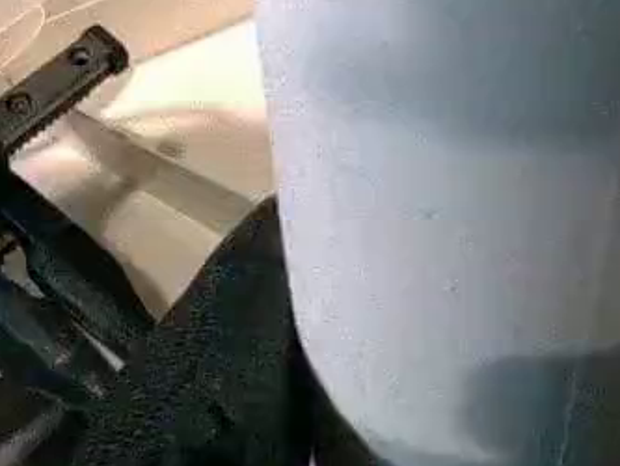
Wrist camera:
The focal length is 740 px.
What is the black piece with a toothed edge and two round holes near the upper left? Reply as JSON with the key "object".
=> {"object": "part of the gripper"}
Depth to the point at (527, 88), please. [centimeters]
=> 4.9 cm
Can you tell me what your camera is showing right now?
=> A large pale bluish-white object with a rounded corner fills the right side, with black gripper parts on the left and a beige surface behind them.
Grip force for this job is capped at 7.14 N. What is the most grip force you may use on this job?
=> 7.14 N
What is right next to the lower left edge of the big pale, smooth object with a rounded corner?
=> A dark, rough-textured shape is right next to it.
